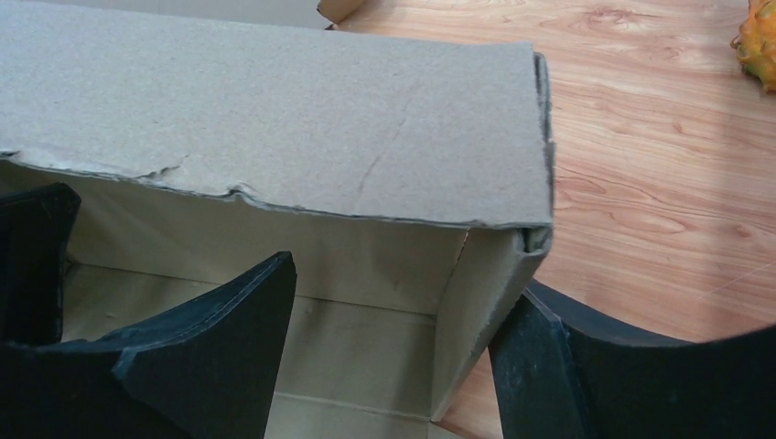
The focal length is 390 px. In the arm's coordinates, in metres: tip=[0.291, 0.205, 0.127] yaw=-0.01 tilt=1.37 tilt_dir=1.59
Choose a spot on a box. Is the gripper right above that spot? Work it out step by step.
Box: pixel (246, 141)
Spot straight below the gripper: (368, 264)
Error right in the picture ≈ -0.010 m
Error up in the picture ≈ -0.001 m
Picture right, in the arm's axes = (cos(yaw), sin(yaw)) = (cos(-0.01), sin(-0.01)) = (1.000, -0.010)
Picture up, in the arm's axes = (-sin(yaw), cos(yaw)) = (0.010, 1.000)
Move = error right · picture right + error up · picture up = -0.010 · (1.000, -0.010) + (-0.001) · (0.010, 1.000) = (-0.010, -0.001) m
Target = tip + move = (0.291, 0.205) + (-0.010, -0.001) = (0.281, 0.204) m
Length of the move = √((-0.010)² + (-0.001)²) = 0.010 m
Lined up (within 0.02 m)? 0.010 < 0.02, so yes
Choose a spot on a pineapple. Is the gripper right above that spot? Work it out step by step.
Pineapple: pixel (752, 43)
Spot straight below the gripper: (368, 264)
Error right in the picture ≈ 0.247 m
Error up in the picture ≈ 0.174 m
Picture right, in the arm's axes = (cos(yaw), sin(yaw)) = (cos(-0.01), sin(-0.01)) = (1.000, -0.010)
Picture up, in the arm's axes = (-sin(yaw), cos(yaw)) = (0.010, 1.000)
Move = error right · picture right + error up · picture up = 0.247 · (1.000, -0.010) + 0.174 · (0.010, 1.000) = (0.249, 0.172) m
Target = tip + move = (0.291, 0.205) + (0.249, 0.172) = (0.540, 0.377) m
Length of the move = √(0.249² + 0.172²) = 0.303 m
Lined up (within 0.02 m)? 0.303 ≥ 0.02, so no
